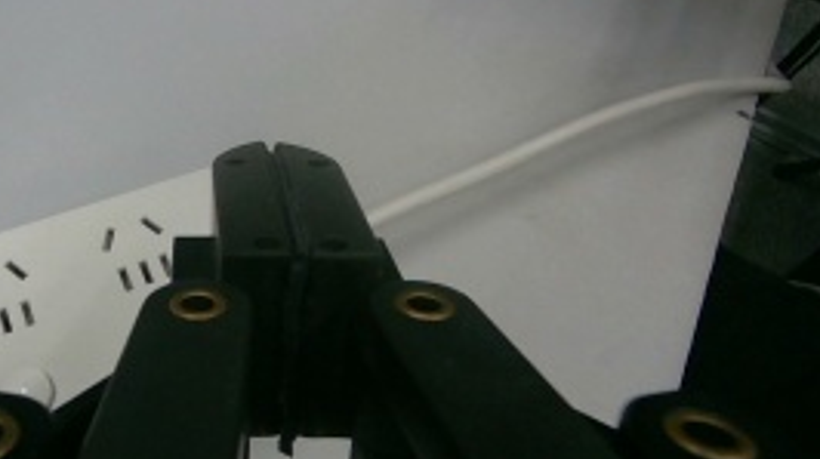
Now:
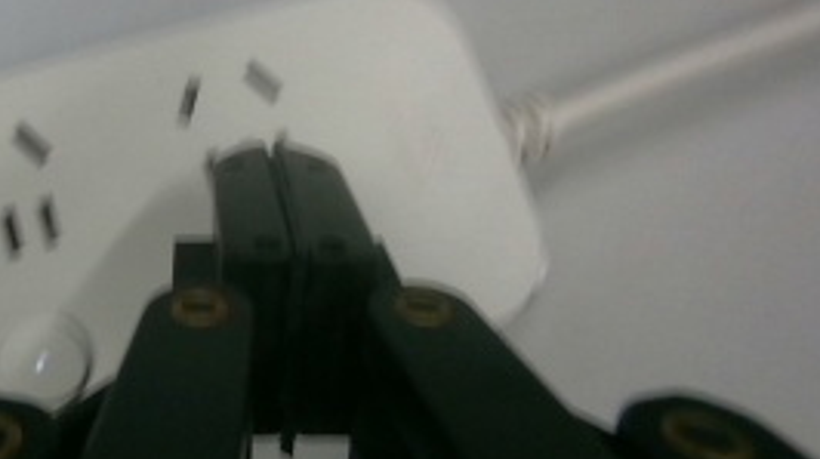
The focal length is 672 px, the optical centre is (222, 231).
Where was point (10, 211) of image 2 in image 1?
[4, 310]
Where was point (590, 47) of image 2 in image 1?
[374, 198]
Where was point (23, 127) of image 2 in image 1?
[11, 261]
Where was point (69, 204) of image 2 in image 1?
[40, 304]
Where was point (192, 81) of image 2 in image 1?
[113, 229]
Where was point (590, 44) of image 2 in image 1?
[374, 196]
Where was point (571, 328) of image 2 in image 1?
hidden
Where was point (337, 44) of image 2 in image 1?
[198, 203]
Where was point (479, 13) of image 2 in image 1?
hidden
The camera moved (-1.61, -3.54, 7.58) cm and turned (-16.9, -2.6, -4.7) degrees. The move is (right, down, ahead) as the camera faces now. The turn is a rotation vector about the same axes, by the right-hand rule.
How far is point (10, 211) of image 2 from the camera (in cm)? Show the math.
In image 1: (4, 310)
Lens distortion: small
With the camera's turn undone = (4, 310) rotated by (16.9, 2.6, 4.7) degrees = (37, 94)
Disparity in y = 94 - 211 = -117 px
Pixels from centre = 94 - 231 = -137 px
Depth = (focal length * move down - pixels from centre * move ahead) / disparity = (672 * (-3.54) - (-137) * 7.58) / (-117) = (-2378.88 - (-1038.46)) / (-117) = -1340.42 / (-117) = 11.5 cm
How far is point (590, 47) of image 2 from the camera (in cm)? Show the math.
In image 1: (374, 198)
Lens distortion: small
With the camera's turn undone = (374, 198) rotated by (16.9, 2.6, 4.7) degrees = (427, 4)
Disparity in x = 427 - 590 = -163 px
Pixels from centre = 427 - 222 = 205 px
Depth = (focal length * move right - pixels from centre * move ahead) / disparity = (672 * (-1.61) - 205 * 7.58) / (-163) = (-1081.92 - 1553.9) / (-163) = -2635.82 / (-163) = 16.2 cm
